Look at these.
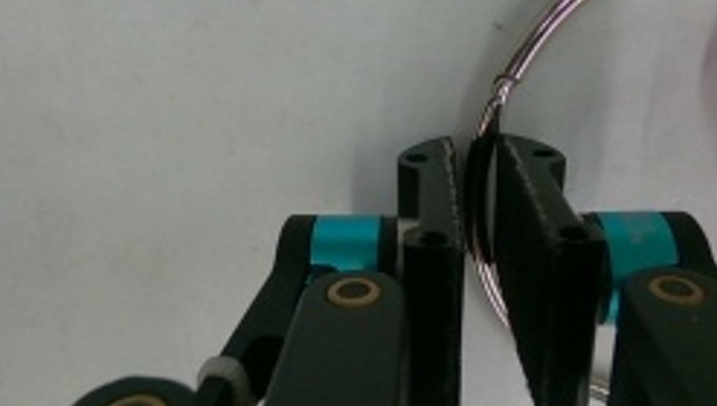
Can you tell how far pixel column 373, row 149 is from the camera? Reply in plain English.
4 in, roughly.
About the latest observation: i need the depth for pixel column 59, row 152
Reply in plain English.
Depth: 4 in.
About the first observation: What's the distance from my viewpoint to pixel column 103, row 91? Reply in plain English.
4 in or so.
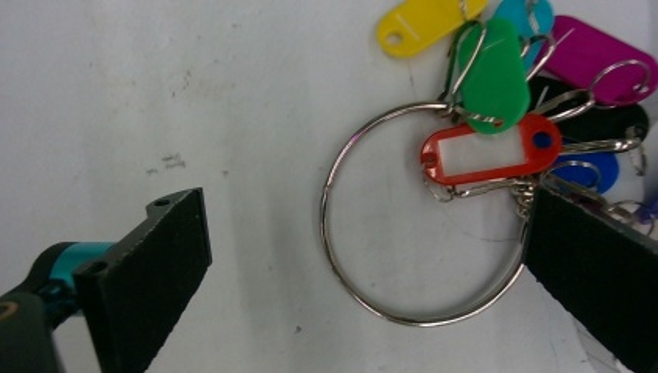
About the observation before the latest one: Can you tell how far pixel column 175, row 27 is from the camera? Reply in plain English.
I'd estimate 4 in.
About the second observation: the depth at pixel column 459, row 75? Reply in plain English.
Somewhere near 5 in.
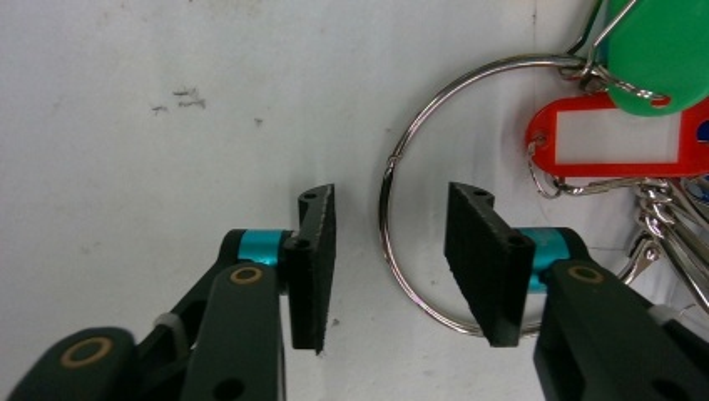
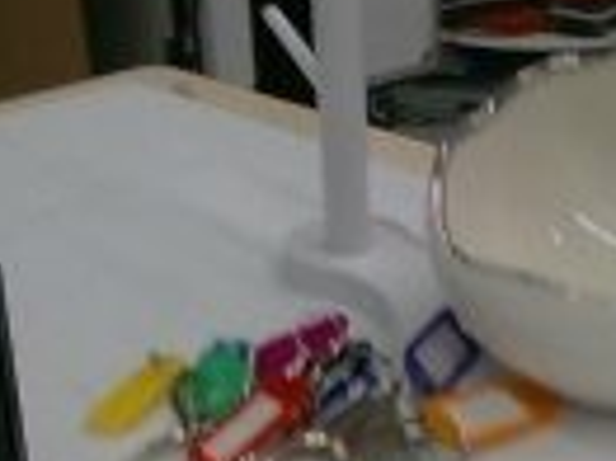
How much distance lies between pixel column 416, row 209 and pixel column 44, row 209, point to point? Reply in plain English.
Around 8 in.
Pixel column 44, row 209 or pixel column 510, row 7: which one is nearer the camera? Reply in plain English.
pixel column 44, row 209
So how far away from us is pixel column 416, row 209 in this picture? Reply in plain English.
Maybe 20 in.
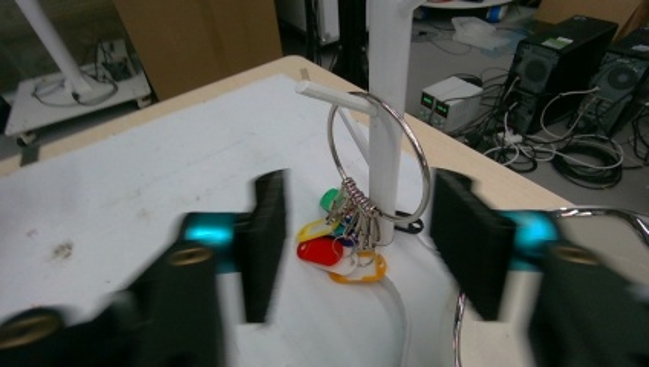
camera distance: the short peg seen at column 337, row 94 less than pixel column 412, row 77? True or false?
True.
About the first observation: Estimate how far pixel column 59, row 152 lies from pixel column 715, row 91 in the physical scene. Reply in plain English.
approx 4 in
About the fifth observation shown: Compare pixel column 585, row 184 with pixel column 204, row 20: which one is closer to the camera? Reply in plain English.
Pixel column 585, row 184, by the look of it.
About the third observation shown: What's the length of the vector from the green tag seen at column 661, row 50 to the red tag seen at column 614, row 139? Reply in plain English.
About 1 in, straight-line.
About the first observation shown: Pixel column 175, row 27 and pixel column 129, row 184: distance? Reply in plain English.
I'd say 1 in.
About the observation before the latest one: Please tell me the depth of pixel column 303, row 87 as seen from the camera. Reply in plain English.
Approximately 65 in.
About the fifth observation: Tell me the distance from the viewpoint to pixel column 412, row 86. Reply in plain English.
73 in or so.
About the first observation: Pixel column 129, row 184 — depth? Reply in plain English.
Looks like 4 in.
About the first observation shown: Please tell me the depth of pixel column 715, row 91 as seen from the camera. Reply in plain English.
It's roughly 4 in from the lens.
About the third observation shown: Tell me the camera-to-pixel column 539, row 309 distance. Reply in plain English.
Somewhere near 4 in.
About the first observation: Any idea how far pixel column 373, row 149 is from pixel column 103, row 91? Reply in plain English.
I get 2 in.
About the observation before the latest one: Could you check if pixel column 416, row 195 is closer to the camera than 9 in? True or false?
False.
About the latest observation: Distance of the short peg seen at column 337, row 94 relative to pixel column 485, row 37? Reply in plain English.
About 97 in, straight-line.
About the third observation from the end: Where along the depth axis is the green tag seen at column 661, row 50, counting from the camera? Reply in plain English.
3 in from the camera.
